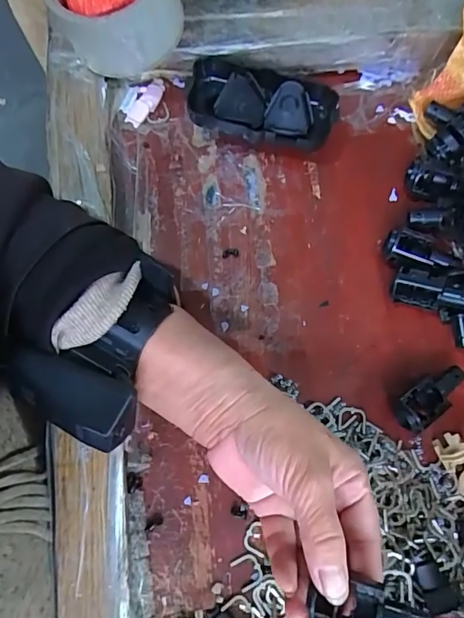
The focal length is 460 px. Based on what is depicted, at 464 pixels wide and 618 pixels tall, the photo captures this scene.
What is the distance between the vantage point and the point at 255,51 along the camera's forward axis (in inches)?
14.04

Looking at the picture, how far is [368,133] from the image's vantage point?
37.3 centimetres

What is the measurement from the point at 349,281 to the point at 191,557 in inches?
8.50

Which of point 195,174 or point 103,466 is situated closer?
point 103,466

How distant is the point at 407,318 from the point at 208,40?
0.254 meters

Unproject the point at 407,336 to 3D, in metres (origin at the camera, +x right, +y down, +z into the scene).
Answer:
(0.125, 0.020, 0.326)

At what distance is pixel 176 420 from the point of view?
25.0 centimetres

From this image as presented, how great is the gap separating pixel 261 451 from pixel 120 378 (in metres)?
0.082

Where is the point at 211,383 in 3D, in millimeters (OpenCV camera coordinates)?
(-11, 39, 236)

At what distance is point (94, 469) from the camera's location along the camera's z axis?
286mm

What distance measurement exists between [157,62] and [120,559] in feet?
1.134

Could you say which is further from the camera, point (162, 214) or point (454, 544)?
point (162, 214)

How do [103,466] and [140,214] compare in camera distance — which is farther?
[140,214]

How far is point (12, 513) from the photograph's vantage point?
0.825ft

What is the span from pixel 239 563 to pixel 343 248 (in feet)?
0.751

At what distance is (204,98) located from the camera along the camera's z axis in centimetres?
37.0

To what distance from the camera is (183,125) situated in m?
0.370

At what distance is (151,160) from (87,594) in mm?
299

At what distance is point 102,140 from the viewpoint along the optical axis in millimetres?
342

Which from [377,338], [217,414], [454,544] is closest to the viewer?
[217,414]

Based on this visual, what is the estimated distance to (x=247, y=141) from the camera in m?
0.354

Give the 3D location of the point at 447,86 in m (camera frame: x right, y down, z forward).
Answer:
(0.159, -0.164, 0.342)

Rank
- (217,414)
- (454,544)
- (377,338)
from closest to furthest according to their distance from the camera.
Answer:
(217,414) → (454,544) → (377,338)
